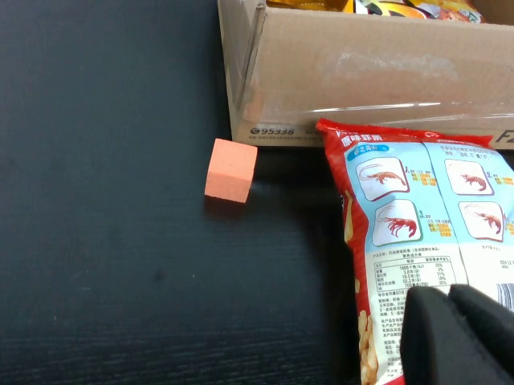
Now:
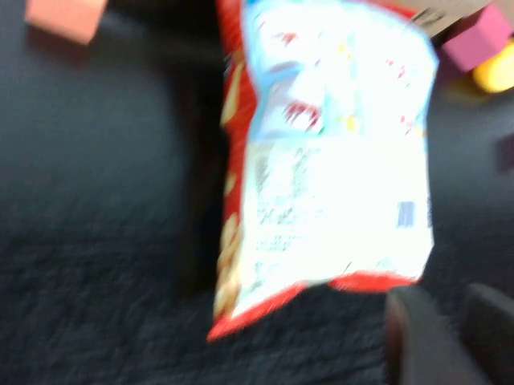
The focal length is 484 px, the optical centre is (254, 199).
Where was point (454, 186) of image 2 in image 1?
out of view
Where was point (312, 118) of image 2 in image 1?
[411, 229]
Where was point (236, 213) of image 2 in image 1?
[365, 308]
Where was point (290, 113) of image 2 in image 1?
[393, 228]
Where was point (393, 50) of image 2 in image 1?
[471, 170]
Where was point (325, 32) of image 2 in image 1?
[411, 167]
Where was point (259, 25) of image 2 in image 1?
[359, 171]
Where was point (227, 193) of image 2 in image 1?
[357, 294]
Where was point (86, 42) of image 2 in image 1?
[244, 201]
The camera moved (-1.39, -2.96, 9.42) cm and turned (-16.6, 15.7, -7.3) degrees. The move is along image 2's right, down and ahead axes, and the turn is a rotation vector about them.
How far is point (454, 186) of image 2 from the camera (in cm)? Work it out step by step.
Same point in image 1: out of view, so can't triangulate
Estimated depth ≈ 42.9 cm
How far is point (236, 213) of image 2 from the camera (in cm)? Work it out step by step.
Same point in image 1: (365, 308)
Lens distortion: small
Without the rotation = (365, 308) rotated by (16.6, -15.7, 7.3) degrees = (224, 169)
Disparity in y = 169 − 213 = -44 px
Pixels from centre = 169 − 199 = -30 px
Depth = (focal length × move down − pixels from centre × move ahead) ÷ disparity = (484 × (-2.96) − (-30) × 9.42) ÷ (-44) = (-1432.64 − (-282.6)) ÷ (-44) = -1150.04 ÷ (-44) = 26.1 cm
